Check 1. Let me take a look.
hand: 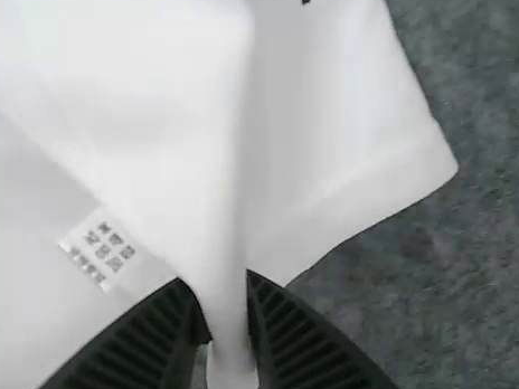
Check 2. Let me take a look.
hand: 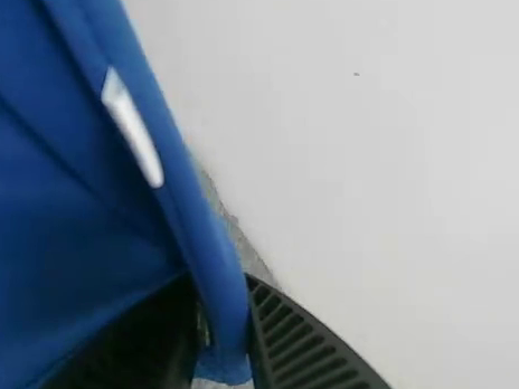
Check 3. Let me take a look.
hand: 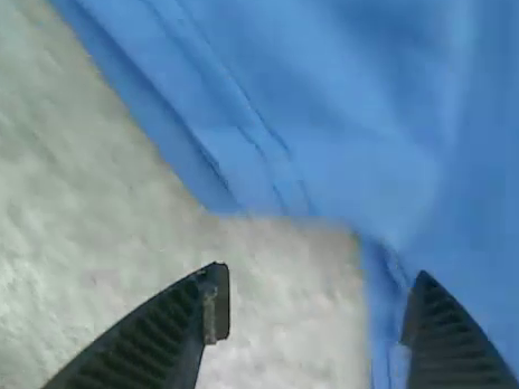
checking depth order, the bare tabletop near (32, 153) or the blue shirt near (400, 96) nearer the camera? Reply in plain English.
That would be the blue shirt.
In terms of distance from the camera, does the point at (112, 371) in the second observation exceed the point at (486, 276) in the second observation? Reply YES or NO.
NO.
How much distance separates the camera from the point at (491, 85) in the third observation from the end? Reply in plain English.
Depth: 169 mm.
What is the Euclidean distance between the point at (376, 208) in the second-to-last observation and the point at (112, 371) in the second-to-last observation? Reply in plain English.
Roughly 338 mm in a straight line.
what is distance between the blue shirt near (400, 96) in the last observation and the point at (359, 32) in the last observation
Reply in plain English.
It comes to 21 mm.
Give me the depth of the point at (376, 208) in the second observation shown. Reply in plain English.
It's 407 mm away.
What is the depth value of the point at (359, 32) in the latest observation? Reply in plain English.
Depth: 128 mm.
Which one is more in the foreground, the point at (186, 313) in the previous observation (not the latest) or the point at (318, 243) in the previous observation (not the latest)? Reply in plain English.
Going with the point at (186, 313) in the previous observation (not the latest).
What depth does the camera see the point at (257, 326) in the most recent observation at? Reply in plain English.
Close to 192 mm.
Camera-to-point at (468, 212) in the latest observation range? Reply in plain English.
That's 156 mm.
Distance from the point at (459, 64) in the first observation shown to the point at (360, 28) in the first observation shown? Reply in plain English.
Just about 41 mm.
